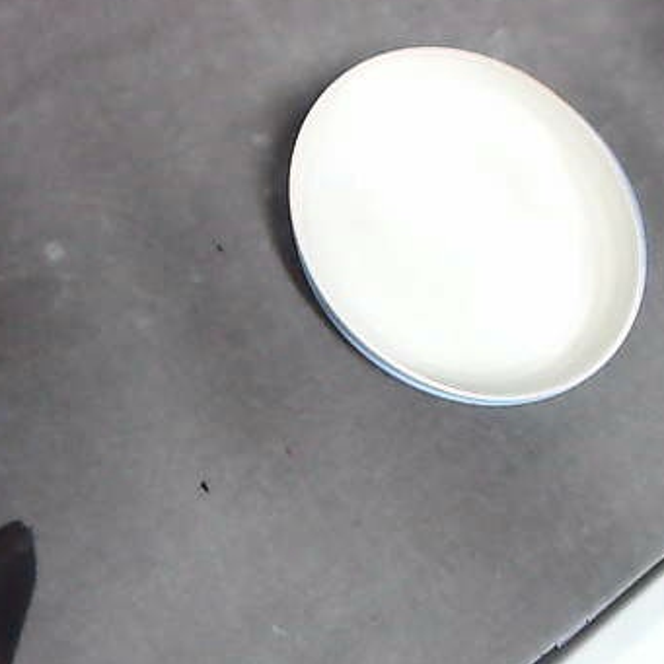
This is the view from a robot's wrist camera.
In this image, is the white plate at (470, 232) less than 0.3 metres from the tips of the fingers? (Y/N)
N.
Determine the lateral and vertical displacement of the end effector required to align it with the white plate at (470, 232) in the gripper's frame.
Right: 0.056 metres / down: 0.048 metres.
